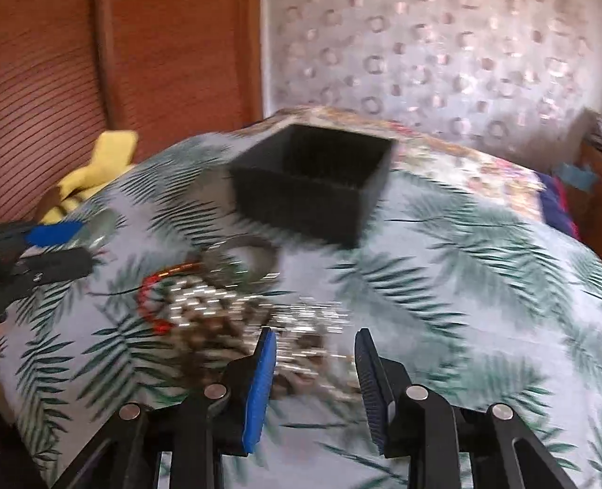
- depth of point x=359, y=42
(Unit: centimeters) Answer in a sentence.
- Point x=359, y=42 appears at a camera distance of 166.5 centimeters.
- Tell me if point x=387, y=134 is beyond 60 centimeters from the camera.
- Yes.
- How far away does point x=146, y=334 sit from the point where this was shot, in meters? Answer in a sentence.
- Point x=146, y=334 is at a depth of 0.182 meters.
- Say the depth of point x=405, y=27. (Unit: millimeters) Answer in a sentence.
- From the viewpoint of this photo, point x=405, y=27 is 1447 millimeters away.
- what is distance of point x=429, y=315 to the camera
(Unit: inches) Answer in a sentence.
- Looking through the camera, point x=429, y=315 is about 7.4 inches away.
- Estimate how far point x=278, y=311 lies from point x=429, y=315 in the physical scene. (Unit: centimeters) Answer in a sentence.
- Between point x=429, y=315 and point x=278, y=311, the distance is 10.7 centimeters.
